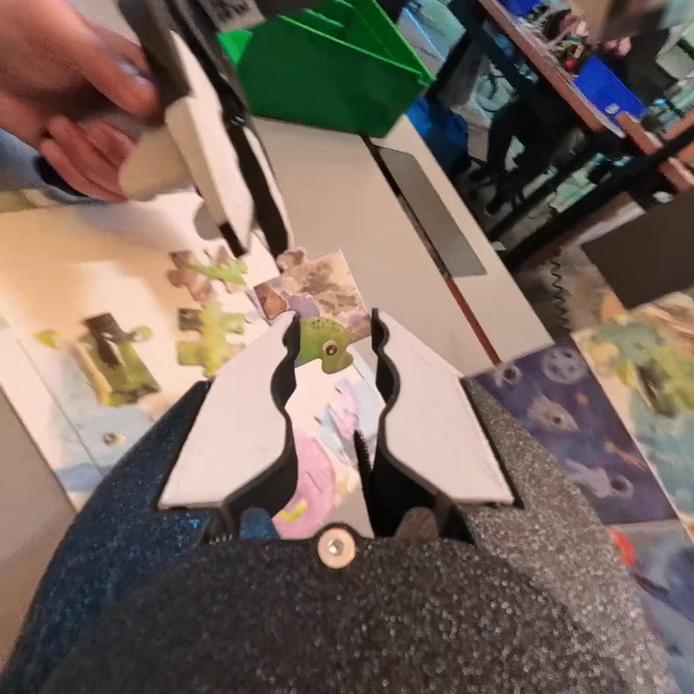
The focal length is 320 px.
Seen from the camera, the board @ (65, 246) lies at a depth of 21.1 cm.
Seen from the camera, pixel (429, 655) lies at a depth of 4.1 cm.
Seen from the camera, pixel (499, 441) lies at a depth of 7.5 cm.
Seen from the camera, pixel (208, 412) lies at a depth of 8.1 cm.
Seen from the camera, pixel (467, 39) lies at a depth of 185.5 cm.
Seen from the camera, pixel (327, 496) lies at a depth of 22.4 cm.
